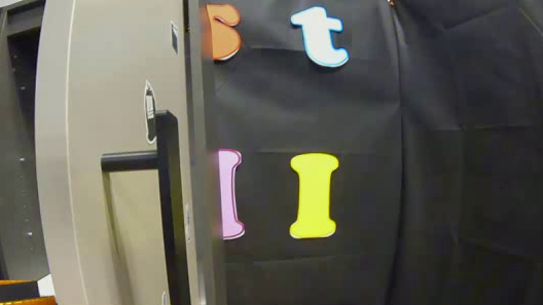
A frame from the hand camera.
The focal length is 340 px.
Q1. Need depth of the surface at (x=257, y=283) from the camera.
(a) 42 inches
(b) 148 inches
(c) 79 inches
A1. (a) 42 inches

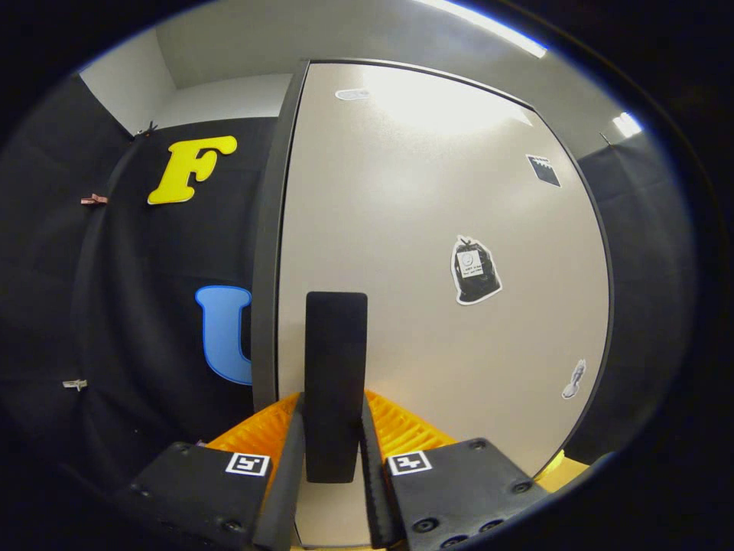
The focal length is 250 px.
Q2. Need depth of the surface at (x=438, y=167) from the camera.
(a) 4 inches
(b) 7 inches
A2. (b) 7 inches

